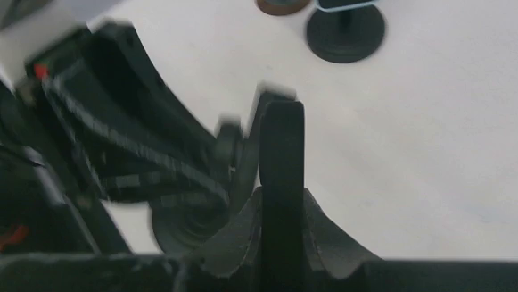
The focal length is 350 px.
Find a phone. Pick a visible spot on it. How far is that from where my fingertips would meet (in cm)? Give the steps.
Where the fingertips would meet: pixel (283, 195), depth ~ 14.9 cm
Phone: pixel (282, 159), depth ~ 11.6 cm
Ahead = object depth - fingertip depth = 11.6 - 14.9 = -3.3 cm
Right of the fingertips ~ 0.0 cm
Down from the fingertips ~ -1.6 cm
Straight-line distance = sqrt(ahead**2 + right**2 + down**2) = sqrt((-3.3)**2 + 0.0**2 + (-1.6)**2) = 3.7 cm
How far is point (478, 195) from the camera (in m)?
0.36
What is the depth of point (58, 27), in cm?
19.5
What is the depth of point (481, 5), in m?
0.48
